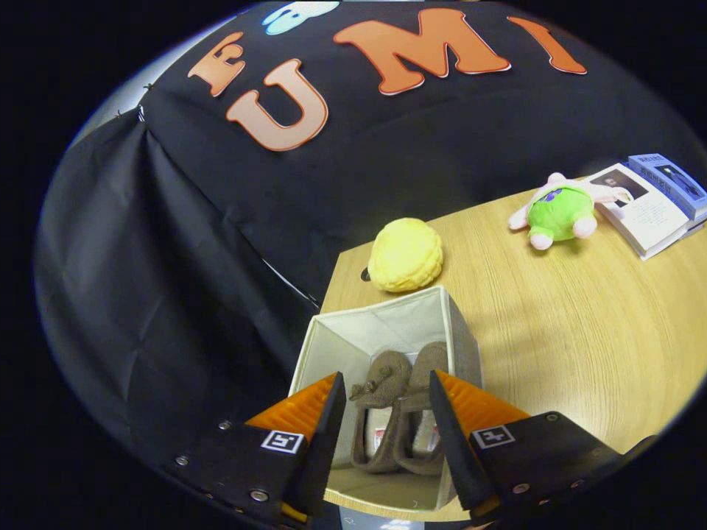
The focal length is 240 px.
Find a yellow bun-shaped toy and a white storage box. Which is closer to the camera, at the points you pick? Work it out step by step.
Yellow bun-shaped toy: at (405, 262), depth ≈ 43.2 cm
White storage box: at (412, 321), depth ≈ 28.9 cm
Comparison: 28.9 < 43.2
Closer: white storage box
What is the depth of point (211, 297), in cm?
65.2
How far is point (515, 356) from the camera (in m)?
0.297
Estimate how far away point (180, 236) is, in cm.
58.9
